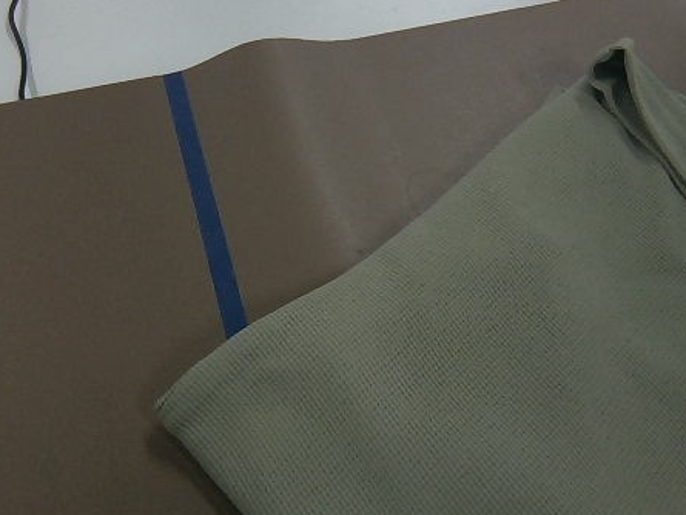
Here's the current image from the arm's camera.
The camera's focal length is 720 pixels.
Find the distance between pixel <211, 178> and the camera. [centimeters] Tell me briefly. It's about 35.0 cm away.
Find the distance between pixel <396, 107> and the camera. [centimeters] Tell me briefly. It's about 37.6 cm away.
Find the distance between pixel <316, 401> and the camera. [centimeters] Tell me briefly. It's about 29.3 cm away.
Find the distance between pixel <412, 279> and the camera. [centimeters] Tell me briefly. It's about 32.5 cm away.
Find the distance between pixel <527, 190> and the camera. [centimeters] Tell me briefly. It's about 35.1 cm away.
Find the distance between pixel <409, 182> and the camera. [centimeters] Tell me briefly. It's about 35.2 cm away.
